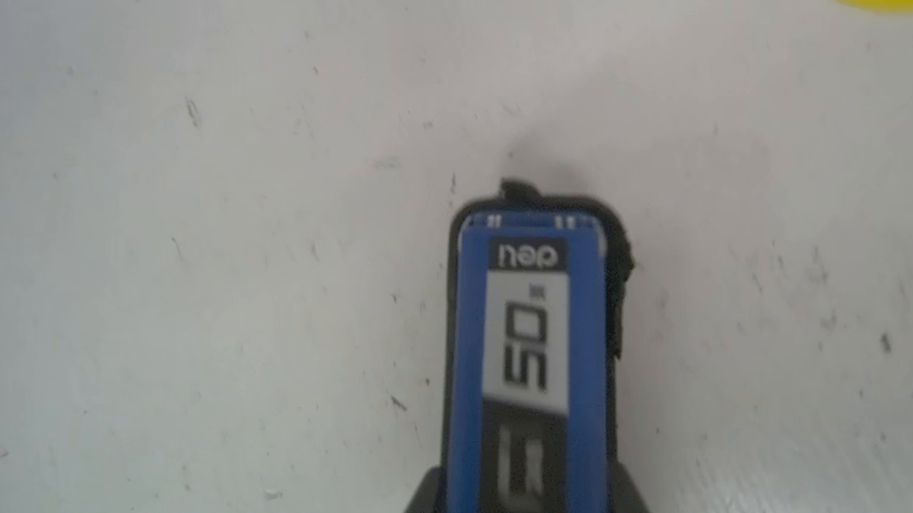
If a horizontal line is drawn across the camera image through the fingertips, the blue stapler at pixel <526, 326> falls above it.
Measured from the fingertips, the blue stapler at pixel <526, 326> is 3.8cm away.
